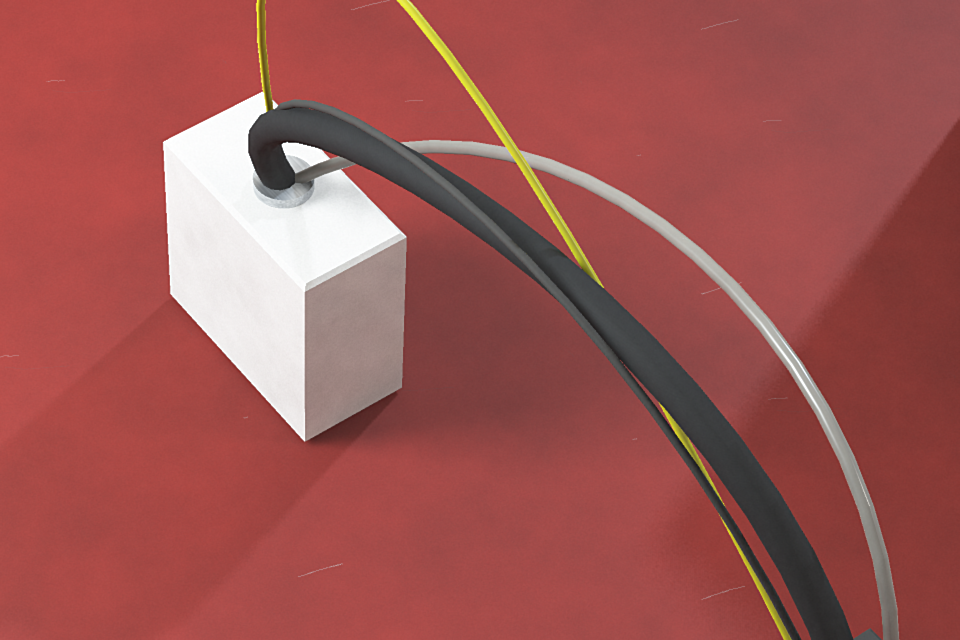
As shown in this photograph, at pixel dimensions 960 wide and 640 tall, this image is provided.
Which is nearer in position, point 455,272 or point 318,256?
point 318,256

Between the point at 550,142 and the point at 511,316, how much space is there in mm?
106

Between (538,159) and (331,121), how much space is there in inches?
3.20

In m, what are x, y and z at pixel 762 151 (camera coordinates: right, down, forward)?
(0.128, -0.076, 1.546)

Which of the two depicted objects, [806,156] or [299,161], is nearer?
[299,161]

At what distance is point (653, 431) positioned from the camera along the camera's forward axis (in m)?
1.44

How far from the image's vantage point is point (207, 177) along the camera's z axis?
138.8 centimetres

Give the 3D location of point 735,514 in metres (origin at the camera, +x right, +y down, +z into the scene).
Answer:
(0.106, 0.080, 1.411)

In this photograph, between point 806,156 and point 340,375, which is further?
point 806,156

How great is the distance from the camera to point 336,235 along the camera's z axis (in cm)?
137.0

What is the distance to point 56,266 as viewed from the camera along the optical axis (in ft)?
4.87

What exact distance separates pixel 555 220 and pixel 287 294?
0.780 feet

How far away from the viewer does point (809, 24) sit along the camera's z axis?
160.0 centimetres

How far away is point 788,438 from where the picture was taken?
4.719 feet

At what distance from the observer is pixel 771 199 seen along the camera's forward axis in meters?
1.53

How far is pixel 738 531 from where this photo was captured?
113.9 centimetres

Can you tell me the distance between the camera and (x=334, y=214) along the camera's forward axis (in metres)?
1.38

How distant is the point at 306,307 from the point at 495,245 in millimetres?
206

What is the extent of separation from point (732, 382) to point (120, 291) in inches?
10.50

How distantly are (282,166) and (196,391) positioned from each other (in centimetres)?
12.5

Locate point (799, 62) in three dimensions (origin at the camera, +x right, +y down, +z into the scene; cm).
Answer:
(14.8, -11.9, 158.3)
